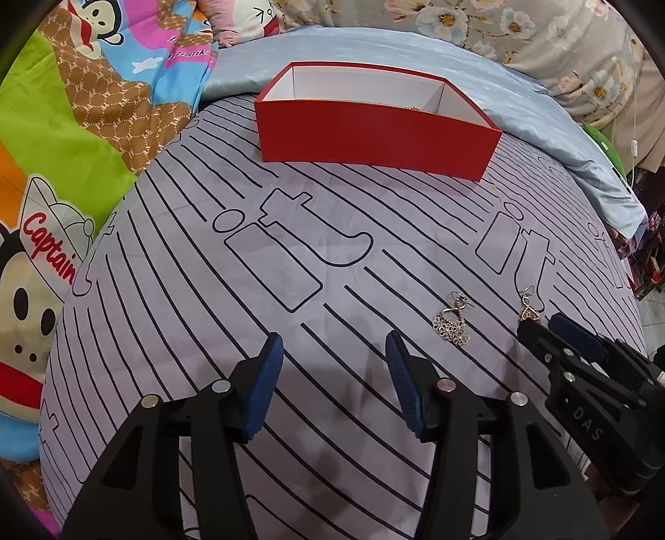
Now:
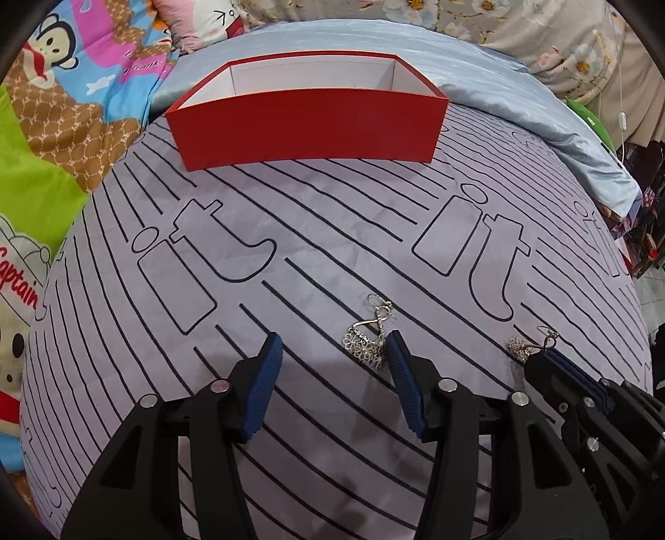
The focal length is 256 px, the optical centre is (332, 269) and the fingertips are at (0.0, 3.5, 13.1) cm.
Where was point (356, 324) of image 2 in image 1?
[444, 310]
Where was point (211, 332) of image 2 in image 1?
[319, 310]
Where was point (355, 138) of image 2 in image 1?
[425, 154]
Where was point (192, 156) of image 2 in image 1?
[272, 148]
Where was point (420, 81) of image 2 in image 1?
[474, 110]
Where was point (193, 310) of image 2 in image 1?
[297, 290]
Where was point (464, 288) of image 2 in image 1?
[511, 285]
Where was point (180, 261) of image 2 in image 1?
[278, 243]
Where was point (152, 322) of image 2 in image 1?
[250, 300]
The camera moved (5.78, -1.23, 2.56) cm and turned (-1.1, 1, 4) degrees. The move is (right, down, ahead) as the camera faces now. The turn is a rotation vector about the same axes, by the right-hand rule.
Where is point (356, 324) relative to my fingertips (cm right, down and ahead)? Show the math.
Match in image 1: (444, 310)
Lens distortion: too large to triangulate
Estimated depth ≈ 13.0 cm
Right of the camera = (x − centre x) × depth ÷ focal length = (356 − 332) × 13.0 ÷ 256 = 1.2 cm
Down from the camera = (y − centre y) × depth ÷ focal length = (324 − 269) × 13.0 ÷ 256 = 2.8 cm
Offset = (right, down, depth) − fingertips = (1.2, 2.8, 13.0) − (0.0, 3.5, 13.1) = (1.2, -0.7, -0.1) cm
If I closed now, would that point be between the fingertips? yes
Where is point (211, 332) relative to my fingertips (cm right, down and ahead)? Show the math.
Match in image 1: (319, 310)
Lens distortion: too large to triangulate
Estimated depth ≈ 12.5 cm
Right of the camera ≈ -6.6 cm
Down from the camera ≈ 3.4 cm
Offset = (right, down, depth) − fingertips = (-6.6, 3.4, 12.5) − (0.0, 3.5, 13.1) = (-6.6, -0.1, -0.6) cm
If I closed now, would that point be between the fingertips? no
